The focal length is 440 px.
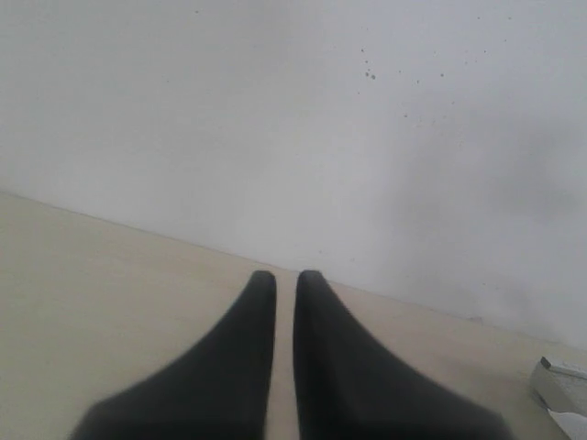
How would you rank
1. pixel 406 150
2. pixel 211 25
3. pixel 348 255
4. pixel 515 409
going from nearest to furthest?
pixel 515 409 → pixel 211 25 → pixel 406 150 → pixel 348 255

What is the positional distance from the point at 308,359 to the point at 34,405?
368 millimetres

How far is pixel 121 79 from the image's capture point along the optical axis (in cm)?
62.8

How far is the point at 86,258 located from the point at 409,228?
1.520 ft

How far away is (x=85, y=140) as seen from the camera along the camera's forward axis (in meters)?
0.659

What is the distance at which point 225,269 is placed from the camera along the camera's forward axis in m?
0.659

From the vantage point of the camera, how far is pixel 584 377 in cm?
56.7

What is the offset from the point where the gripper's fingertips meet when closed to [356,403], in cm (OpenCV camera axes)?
(0.9, -0.2, -6.4)

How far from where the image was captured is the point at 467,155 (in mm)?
644

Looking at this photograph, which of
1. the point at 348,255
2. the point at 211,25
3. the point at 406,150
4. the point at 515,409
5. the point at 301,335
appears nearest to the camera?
the point at 301,335

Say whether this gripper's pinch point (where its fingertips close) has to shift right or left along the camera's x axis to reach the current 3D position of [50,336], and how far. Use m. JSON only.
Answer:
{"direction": "left", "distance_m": 0.230}

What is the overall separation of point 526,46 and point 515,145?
13.4cm

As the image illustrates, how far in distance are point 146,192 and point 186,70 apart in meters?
0.196

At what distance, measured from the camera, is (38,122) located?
0.653m

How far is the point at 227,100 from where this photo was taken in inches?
24.90

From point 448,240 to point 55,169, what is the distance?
611mm

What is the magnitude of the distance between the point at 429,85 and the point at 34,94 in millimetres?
561

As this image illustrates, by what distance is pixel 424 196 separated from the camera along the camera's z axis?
2.184 ft

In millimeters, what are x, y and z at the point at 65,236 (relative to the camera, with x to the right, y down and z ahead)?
(-308, 51, 619)

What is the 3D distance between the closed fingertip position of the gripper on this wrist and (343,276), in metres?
0.603

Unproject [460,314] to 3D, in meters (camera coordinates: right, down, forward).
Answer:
(0.283, 0.186, 0.723)

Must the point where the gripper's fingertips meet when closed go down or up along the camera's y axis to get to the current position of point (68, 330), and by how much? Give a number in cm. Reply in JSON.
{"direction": "down", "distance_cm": 10.3}

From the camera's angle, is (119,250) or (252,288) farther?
(119,250)

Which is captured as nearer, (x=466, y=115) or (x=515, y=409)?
(x=515, y=409)

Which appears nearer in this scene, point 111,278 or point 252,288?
point 252,288

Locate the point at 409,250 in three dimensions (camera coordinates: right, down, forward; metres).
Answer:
(0.192, 0.079, 0.693)

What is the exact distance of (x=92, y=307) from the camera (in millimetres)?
493
